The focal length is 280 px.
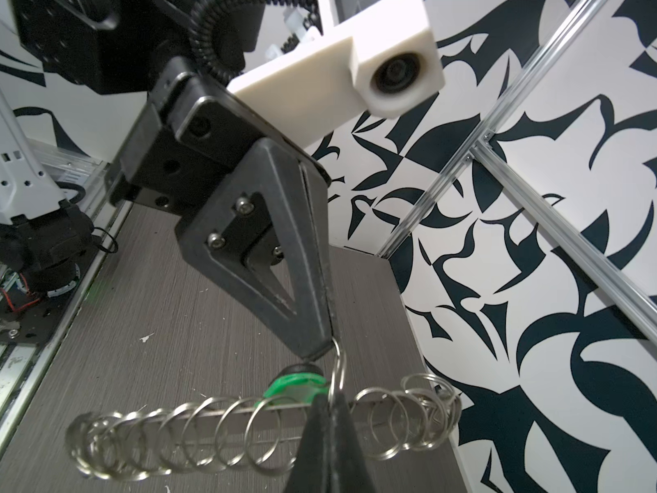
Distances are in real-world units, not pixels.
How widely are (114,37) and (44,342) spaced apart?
427 mm

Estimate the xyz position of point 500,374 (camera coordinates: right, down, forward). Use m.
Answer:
(0.354, 0.248, 0.564)

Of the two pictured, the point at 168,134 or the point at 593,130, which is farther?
the point at 593,130

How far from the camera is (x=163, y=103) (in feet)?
0.33

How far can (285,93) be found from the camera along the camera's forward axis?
119 millimetres

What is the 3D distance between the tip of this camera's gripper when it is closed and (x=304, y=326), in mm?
27

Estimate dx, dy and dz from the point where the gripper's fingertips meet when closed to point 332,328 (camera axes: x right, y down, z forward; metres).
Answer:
(0.002, -0.022, 0.011)

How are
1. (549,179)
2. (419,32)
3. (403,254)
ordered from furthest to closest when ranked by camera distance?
1. (403,254)
2. (549,179)
3. (419,32)

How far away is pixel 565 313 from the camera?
1.613 feet

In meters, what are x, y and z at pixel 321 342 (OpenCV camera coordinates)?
(-0.003, 0.033, 0.101)

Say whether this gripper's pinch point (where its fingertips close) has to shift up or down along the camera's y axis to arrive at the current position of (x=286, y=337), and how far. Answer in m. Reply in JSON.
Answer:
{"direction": "up", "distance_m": 0.018}

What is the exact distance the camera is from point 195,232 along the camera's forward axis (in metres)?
0.13

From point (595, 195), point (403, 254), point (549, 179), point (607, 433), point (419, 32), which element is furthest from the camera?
point (403, 254)

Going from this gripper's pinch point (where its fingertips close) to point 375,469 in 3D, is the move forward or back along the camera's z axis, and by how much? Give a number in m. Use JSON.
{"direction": "back", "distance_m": 0.035}

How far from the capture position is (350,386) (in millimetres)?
556

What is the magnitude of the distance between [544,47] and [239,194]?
2.611 feet

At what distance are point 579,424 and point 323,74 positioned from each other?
62.3cm

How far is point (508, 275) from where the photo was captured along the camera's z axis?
1.946 feet

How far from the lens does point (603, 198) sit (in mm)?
475

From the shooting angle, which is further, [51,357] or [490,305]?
[490,305]

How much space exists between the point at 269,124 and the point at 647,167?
615 mm

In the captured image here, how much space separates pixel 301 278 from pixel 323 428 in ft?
0.16

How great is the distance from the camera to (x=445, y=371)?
67.4 centimetres

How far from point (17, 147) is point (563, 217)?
0.82 metres

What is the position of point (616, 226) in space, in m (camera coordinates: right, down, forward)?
(0.474, -0.030, 0.452)

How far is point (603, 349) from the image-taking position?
1.433 feet

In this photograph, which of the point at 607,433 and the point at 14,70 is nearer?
the point at 607,433
